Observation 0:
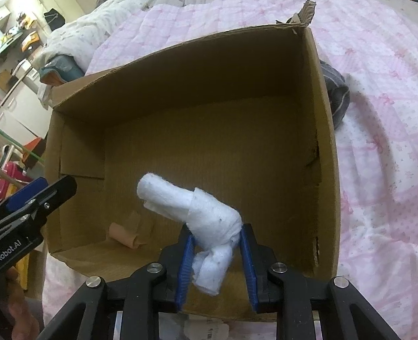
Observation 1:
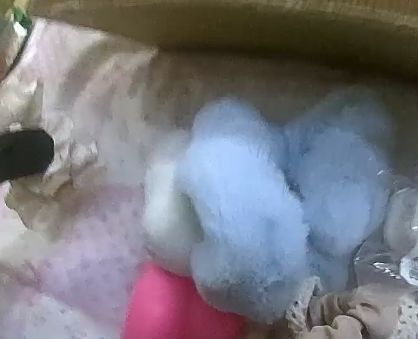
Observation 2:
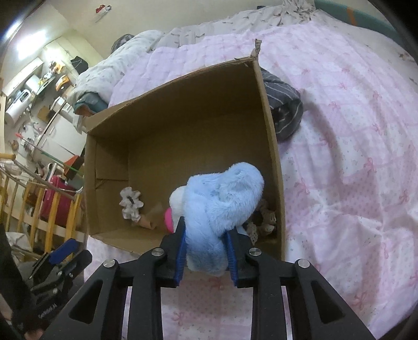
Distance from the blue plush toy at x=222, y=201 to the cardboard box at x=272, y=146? 5.5 centimeters
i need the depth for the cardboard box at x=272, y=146 11.2 centimeters
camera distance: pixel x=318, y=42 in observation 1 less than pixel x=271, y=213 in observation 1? no
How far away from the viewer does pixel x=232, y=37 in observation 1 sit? 15.3 centimeters
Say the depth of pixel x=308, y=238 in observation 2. 15.2 centimeters
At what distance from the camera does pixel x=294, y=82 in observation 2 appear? 25.4 centimeters
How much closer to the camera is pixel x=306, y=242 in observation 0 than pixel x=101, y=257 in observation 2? 12.0 centimeters
